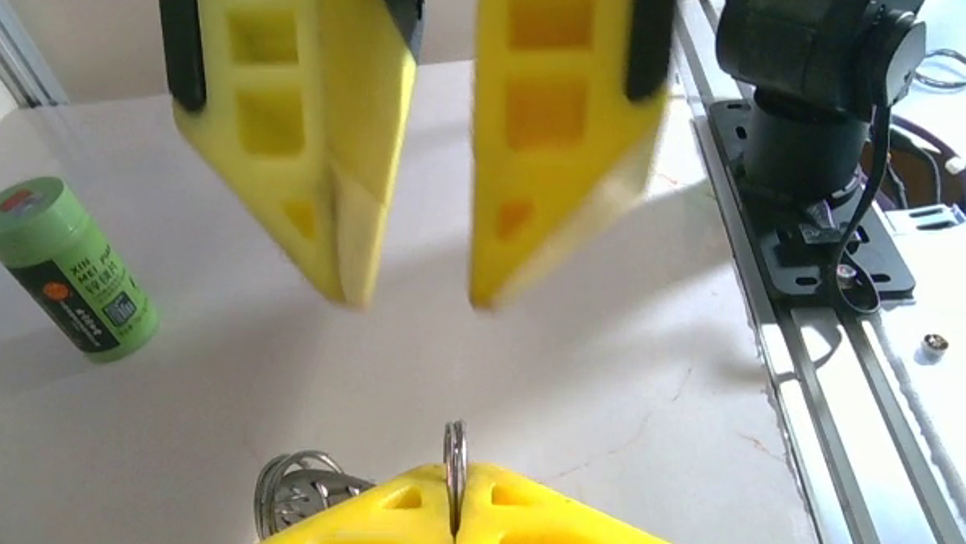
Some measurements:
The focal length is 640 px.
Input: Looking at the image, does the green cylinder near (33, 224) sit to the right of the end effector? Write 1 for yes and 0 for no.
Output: 0
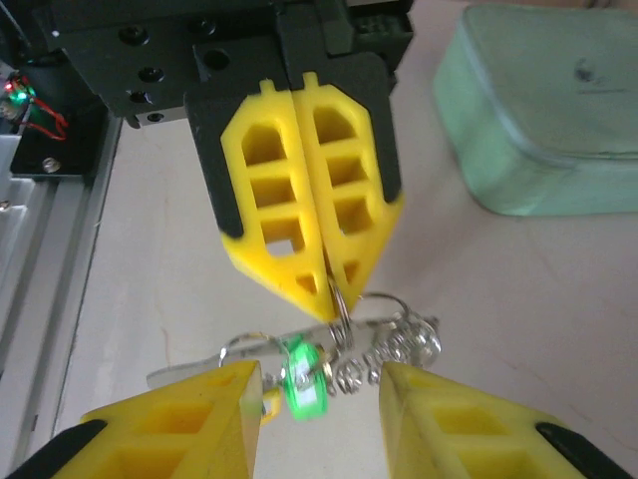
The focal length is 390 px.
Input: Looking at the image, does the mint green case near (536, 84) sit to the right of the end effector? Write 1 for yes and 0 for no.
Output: 1
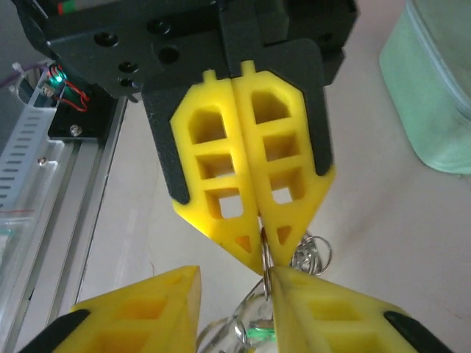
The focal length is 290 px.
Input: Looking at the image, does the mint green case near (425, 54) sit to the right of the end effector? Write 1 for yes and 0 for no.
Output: 1
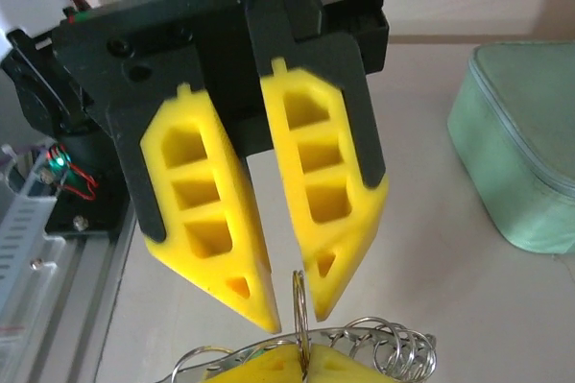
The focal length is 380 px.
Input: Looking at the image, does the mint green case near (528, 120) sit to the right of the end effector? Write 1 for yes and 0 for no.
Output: 1
